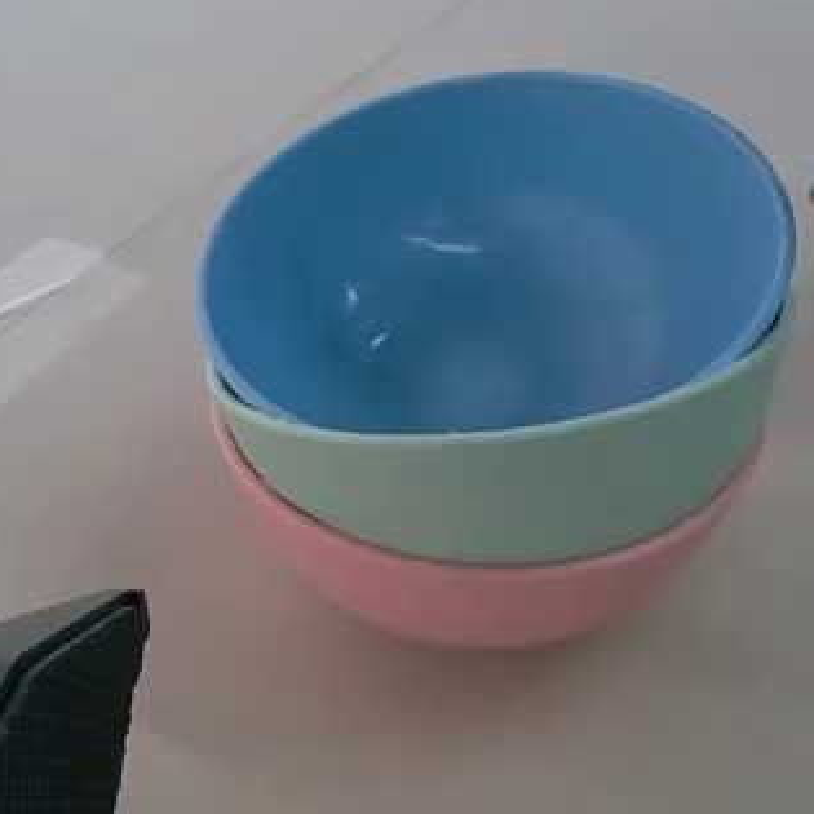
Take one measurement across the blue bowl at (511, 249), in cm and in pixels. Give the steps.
Actual span ≈ 12.9 cm
Opposite edges: (200, 284), (791, 219)
Span in pixels = √((791 - 200)² + (284 - 219)²) = 595 px
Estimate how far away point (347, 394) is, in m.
0.27
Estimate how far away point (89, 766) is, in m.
0.09
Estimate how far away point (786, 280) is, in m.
0.21
